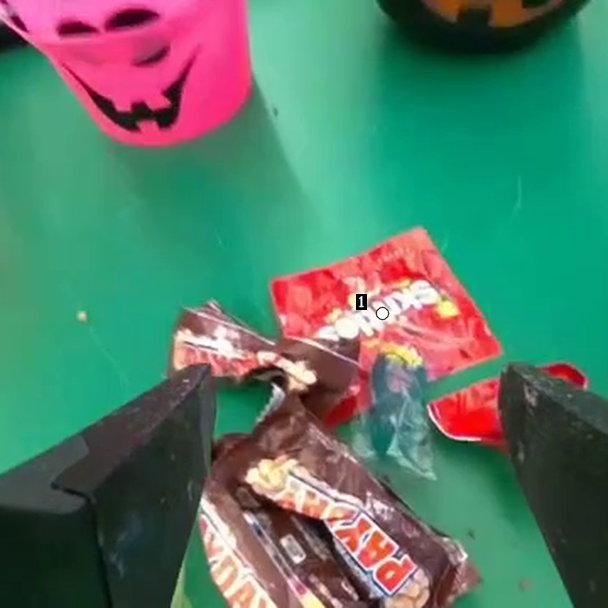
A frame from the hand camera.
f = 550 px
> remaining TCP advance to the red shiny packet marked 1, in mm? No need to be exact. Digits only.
136
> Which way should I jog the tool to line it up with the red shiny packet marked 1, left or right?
right
